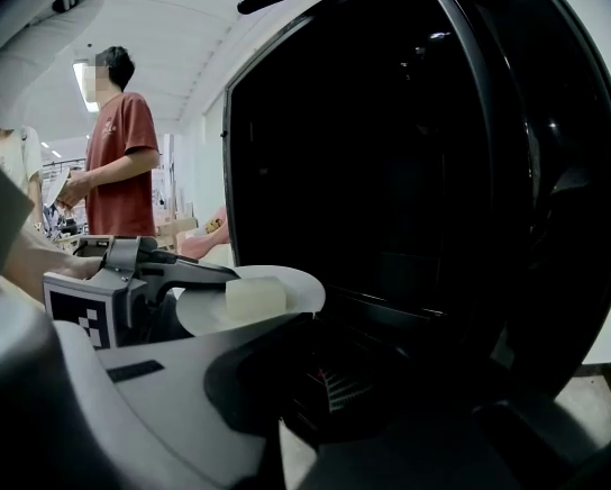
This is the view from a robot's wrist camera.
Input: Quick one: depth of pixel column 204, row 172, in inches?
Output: 94.5 in
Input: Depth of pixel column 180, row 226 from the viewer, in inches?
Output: 91.9 in
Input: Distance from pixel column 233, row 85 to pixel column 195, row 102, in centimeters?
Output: 346.4 cm
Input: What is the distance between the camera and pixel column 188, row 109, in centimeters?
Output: 233.7 cm
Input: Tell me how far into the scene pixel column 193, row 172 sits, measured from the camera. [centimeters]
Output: 267.8 cm
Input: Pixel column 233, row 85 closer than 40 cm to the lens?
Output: yes
